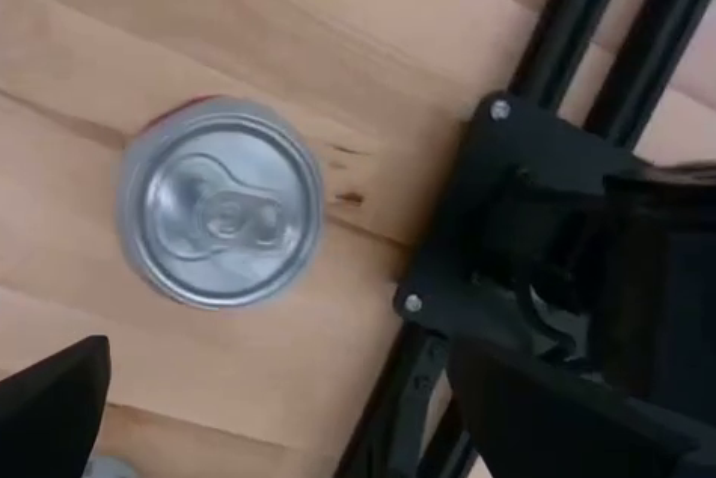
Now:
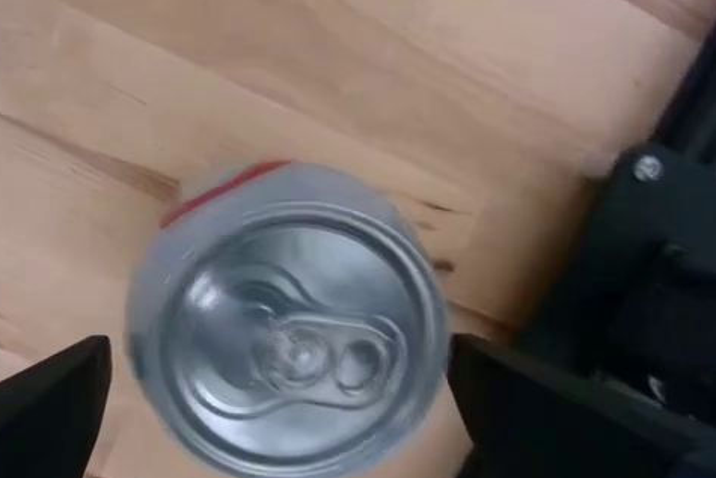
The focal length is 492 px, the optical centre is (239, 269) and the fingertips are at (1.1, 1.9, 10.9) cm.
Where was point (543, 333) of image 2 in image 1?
[431, 245]
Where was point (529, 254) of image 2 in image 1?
[421, 185]
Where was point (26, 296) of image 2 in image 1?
[12, 238]
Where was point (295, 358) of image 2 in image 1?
[225, 218]
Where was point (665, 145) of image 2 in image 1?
[512, 92]
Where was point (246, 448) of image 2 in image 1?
[196, 285]
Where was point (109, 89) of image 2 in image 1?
[74, 61]
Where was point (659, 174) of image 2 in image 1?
[507, 113]
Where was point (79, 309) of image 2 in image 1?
[58, 246]
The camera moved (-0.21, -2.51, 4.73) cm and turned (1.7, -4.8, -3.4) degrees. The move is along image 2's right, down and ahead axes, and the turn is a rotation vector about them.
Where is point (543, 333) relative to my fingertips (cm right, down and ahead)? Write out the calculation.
In image 1: (431, 245)
Lens distortion: small
Without the rotation = (431, 245) rotated by (-1.7, 4.8, 3.4) degrees = (481, 272)
Disparity in x = 481 - 543 = -62 px
Pixels from centre = 481 - 239 = 242 px
Depth = (focal length · move right - pixels from centre · move ahead) / disparity = (492 · (-0.21) - 242 · 4.73) / (-62) = (-103.32 - 1144.66) / (-62) = -1247.98 / (-62) = 20.1 cm
Right of the camera ≈ 12.6 cm
Down from the camera ≈ 2.7 cm
From the fingertips = (right, down, depth) - fingertips = (12.6, 2.7, 20.1) - (1.1, 1.9, 10.9) = (11.5, 0.8, 9.2) cm
Between the fingers? no
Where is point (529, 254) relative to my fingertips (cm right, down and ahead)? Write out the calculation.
In image 1: (421, 185)
Lens distortion: small
Without the rotation = (421, 185) rotated by (-1.7, 4.8, 3.4) degrees = (473, 210)
Disparity in x = 473 - 529 = -56 px
Pixels from centre = 473 - 239 = 234 px
Depth = (focal length · move right - pixels from centre · move ahead) / disparity = (492 · (-0.21) - 234 · 4.73) / (-56) = (-103.32 - 1106.82) / (-56) = -1210.14 / (-56) = 21.6 cm
Right of the camera ≈ 12.9 cm
Down from the camera ≈ -0.7 cm
From the fingertips = (right, down, depth) - fingertips = (12.9, -0.7, 21.6) - (1.1, 1.9, 10.9) = (11.8, -2.6, 10.7) cm
Between the fingers? no
